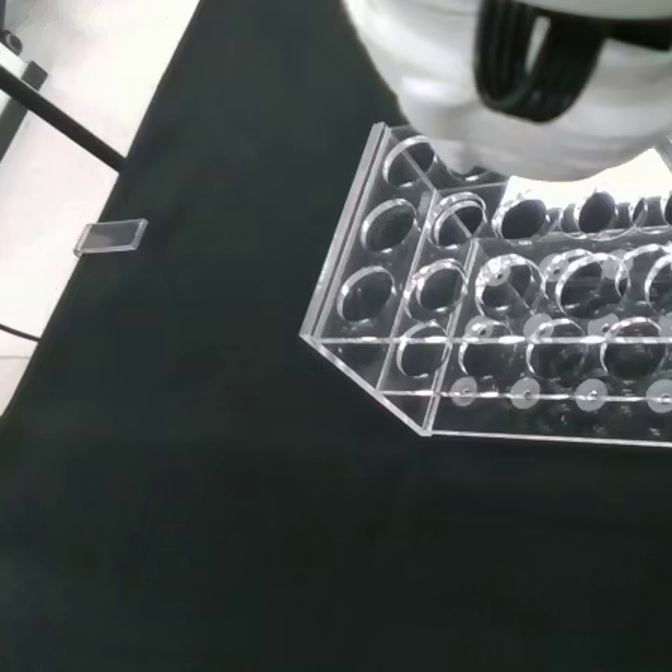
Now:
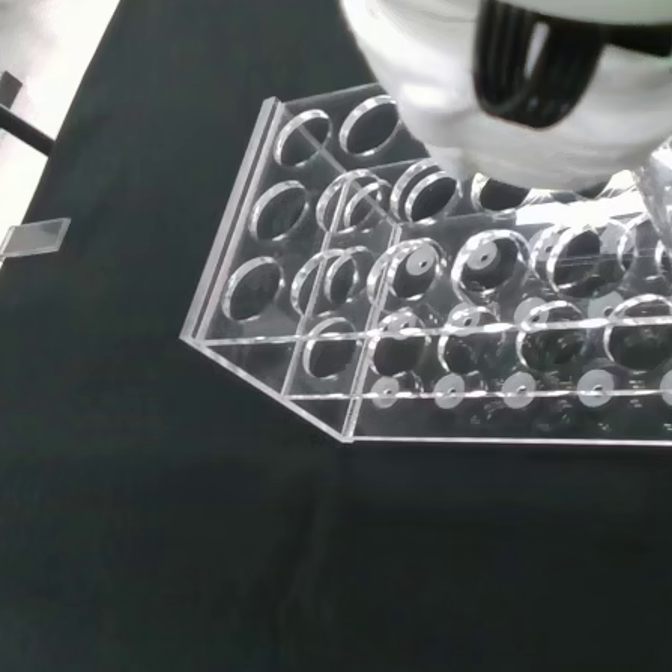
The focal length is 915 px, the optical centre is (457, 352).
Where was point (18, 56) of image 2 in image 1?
[43, 46]
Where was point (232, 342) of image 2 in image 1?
[344, 340]
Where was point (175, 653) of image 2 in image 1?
[262, 620]
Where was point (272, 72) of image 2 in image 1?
[349, 91]
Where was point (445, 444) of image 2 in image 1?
[519, 441]
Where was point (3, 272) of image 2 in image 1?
[81, 267]
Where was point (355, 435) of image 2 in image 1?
[433, 429]
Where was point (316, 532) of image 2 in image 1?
[397, 516]
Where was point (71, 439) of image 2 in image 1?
[156, 424]
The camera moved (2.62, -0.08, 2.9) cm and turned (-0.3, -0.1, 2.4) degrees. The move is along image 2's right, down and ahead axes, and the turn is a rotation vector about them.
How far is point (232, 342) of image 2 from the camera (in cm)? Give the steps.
In image 1: (344, 340)
Lens distortion: small
With the camera's turn undone = (344, 340) rotated by (0.3, 0.1, -2.4) degrees = (345, 340)
Shift in x = 345 - 232 = 113 px
Pixels from centre = 345 - 457 = -112 px
Depth = (focal length * move right - pixels from centre * move ahead) / shift = (915 * 2.62 - (-112) * 2.9) / 113 = (2397.3 - (-324.8)) / 113 = 2722.1 / 113 = 24.1 cm
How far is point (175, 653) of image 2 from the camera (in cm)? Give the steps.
In image 1: (262, 620)
Lens distortion: small
With the camera's turn undone = (262, 620) rotated by (0.3, 0.1, -2.4) degrees = (275, 623)
Shift in x = 275 - 175 = 100 px
Pixels from centre = 275 - 457 = -182 px
Depth = (focal length * move right - pixels from centre * move ahead) / shift = (915 * 2.62 - (-182) * 2.9) / 100 = (2397.3 - (-527.8)) / 100 = 2925.1 / 100 = 29.3 cm
